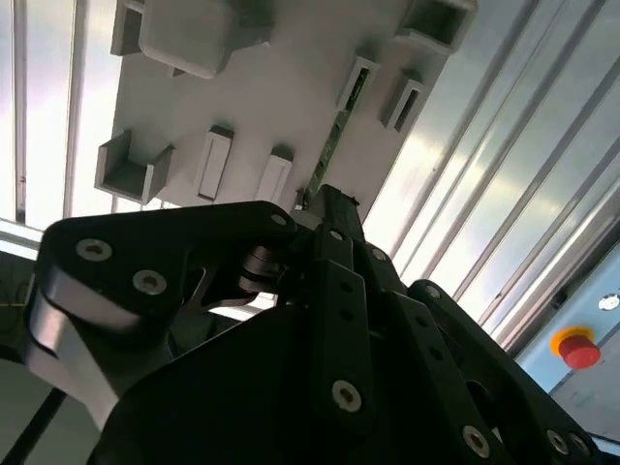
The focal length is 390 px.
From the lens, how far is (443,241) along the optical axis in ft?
1.101

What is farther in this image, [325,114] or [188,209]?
[325,114]

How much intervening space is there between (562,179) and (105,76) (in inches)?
14.08

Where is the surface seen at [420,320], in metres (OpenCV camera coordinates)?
(0.029, 0.023, 0.098)

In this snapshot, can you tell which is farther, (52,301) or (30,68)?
(30,68)

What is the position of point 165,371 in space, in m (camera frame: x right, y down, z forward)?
(-0.024, 0.024, 0.063)

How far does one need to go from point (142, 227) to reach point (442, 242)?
0.962 feet

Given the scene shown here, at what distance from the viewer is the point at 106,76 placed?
0.895 feet

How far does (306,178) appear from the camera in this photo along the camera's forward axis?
0.987 ft

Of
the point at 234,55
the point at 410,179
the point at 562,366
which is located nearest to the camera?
the point at 234,55

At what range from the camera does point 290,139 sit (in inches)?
11.27

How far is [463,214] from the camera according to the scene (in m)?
0.322

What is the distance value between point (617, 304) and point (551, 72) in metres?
0.203

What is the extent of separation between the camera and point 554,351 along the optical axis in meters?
0.346

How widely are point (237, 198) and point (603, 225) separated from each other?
1.014 ft

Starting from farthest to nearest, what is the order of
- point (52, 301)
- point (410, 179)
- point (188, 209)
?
point (410, 179) > point (188, 209) > point (52, 301)

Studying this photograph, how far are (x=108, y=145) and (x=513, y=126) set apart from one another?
292mm

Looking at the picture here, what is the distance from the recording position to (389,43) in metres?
0.253

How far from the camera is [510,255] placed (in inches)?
13.38

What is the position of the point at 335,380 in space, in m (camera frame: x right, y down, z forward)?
(0.005, 0.026, 0.067)

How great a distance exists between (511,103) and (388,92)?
9.1 cm

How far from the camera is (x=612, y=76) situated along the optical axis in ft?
0.873

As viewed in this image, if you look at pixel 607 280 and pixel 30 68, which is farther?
pixel 607 280
